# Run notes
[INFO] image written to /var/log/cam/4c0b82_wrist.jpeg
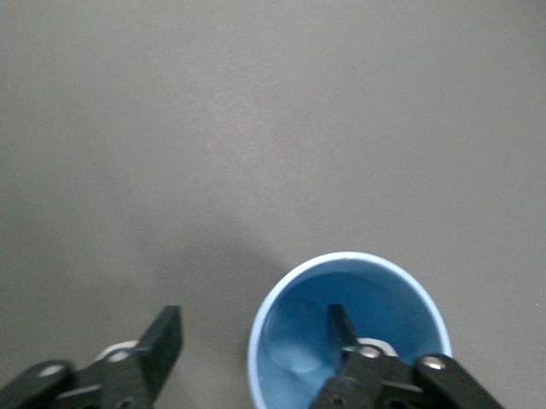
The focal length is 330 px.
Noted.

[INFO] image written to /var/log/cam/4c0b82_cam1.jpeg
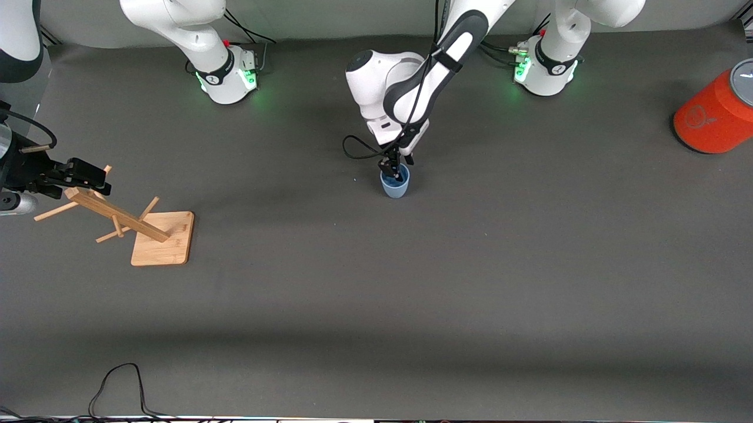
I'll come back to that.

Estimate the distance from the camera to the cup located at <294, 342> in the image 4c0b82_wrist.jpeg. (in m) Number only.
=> 0.220
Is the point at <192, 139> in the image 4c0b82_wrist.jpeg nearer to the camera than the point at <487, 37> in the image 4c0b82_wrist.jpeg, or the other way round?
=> point at <192, 139> in the image 4c0b82_wrist.jpeg
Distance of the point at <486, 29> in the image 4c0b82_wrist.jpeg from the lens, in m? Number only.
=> 0.323
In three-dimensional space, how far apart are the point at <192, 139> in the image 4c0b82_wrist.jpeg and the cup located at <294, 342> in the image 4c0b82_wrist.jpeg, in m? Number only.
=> 0.164
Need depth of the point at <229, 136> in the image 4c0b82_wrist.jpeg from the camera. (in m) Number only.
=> 0.256
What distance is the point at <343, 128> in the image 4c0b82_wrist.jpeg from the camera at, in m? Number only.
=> 0.271
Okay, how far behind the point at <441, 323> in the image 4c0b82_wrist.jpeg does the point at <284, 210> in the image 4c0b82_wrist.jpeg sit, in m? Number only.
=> 0.111
